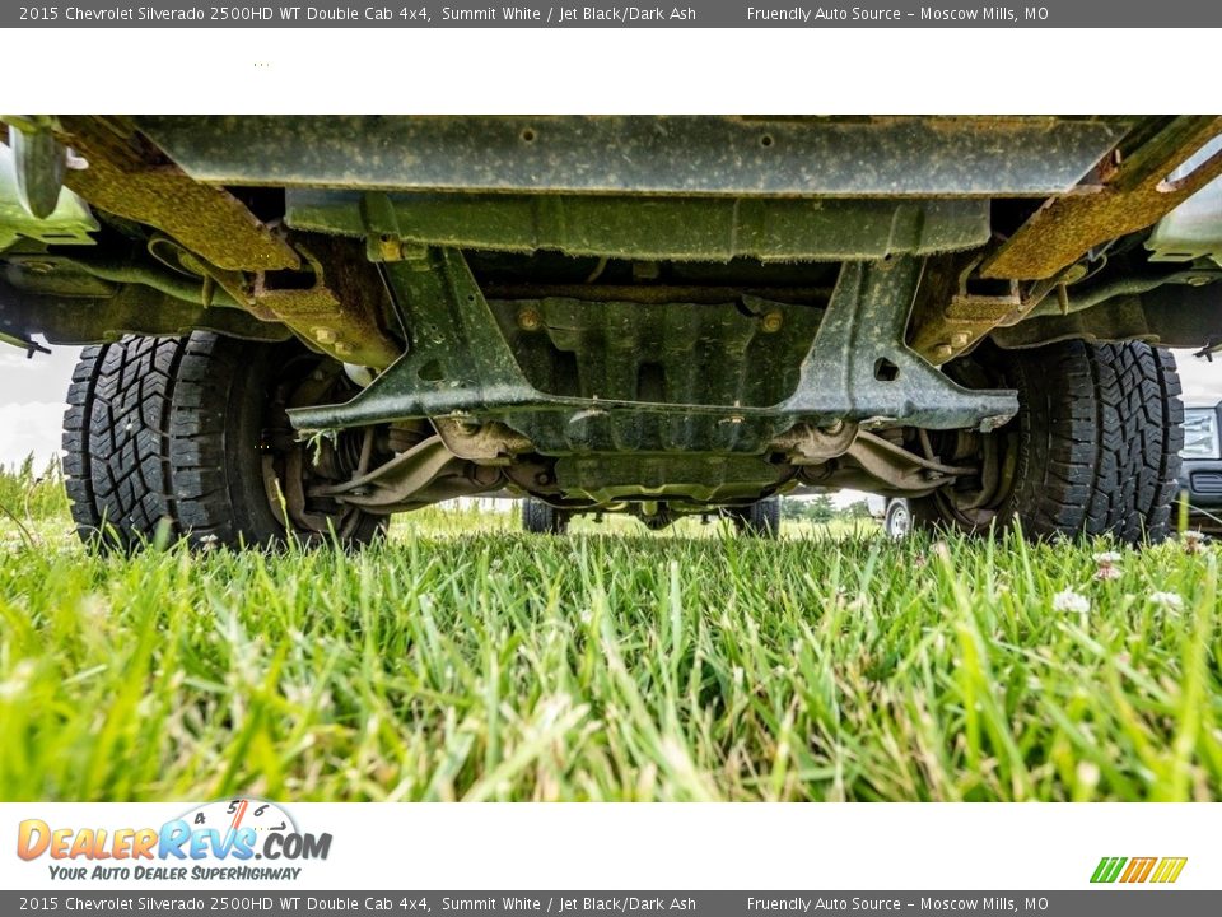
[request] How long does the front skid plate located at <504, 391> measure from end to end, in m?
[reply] I'd guess 1.110 m.
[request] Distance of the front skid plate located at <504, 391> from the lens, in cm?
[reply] Roughly 118.7 cm from the viewpoint.
